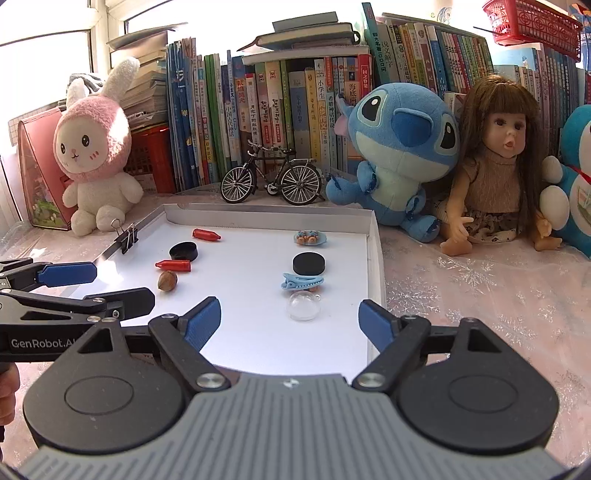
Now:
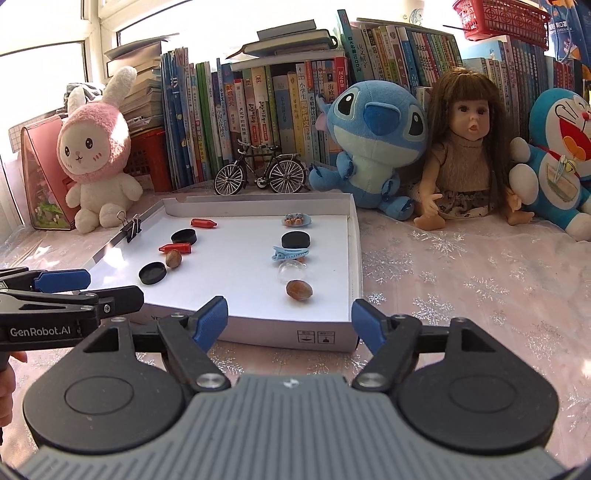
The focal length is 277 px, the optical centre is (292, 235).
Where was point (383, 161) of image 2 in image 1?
[410, 175]
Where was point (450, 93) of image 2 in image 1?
[487, 104]
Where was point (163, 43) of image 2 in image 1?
[170, 33]
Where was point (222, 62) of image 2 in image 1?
[233, 54]
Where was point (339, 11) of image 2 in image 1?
[363, 4]
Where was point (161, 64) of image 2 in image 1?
[166, 55]
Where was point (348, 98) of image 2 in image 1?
[374, 101]
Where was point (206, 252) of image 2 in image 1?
[208, 270]
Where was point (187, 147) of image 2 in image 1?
[192, 146]
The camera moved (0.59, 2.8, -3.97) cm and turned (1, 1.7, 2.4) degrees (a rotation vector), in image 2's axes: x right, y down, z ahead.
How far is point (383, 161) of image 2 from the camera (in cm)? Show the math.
Match in image 1: (410, 175)
Lens distortion: too large to triangulate
Depth ≈ 35.0 cm
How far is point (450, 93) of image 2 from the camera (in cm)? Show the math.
Match in image 1: (487, 104)
Lens distortion: too large to triangulate
Depth ≈ 28.3 cm
